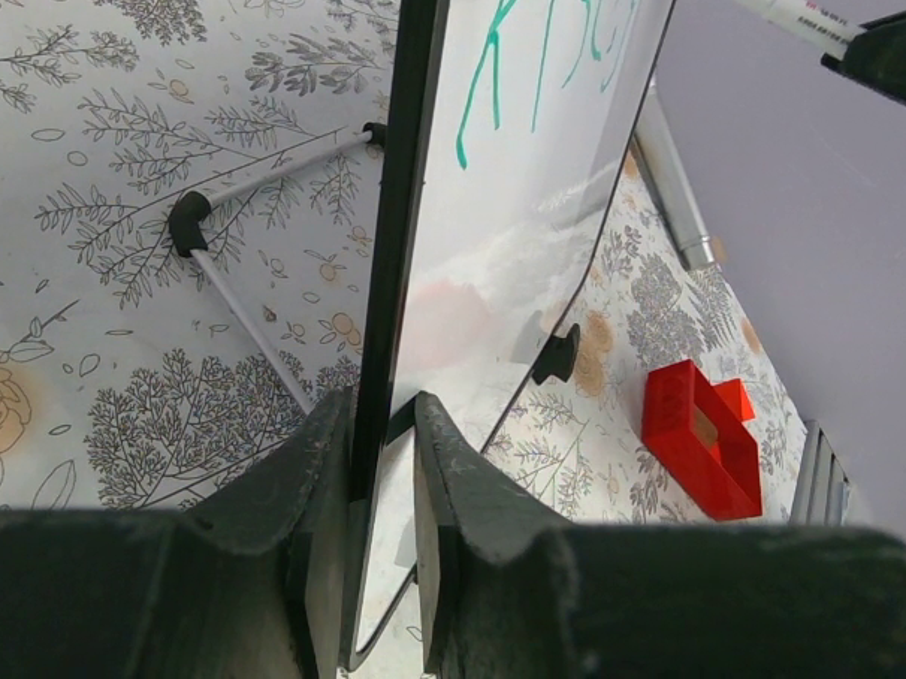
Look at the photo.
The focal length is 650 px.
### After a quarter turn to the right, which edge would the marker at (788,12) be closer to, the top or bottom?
bottom

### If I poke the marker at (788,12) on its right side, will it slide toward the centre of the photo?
yes

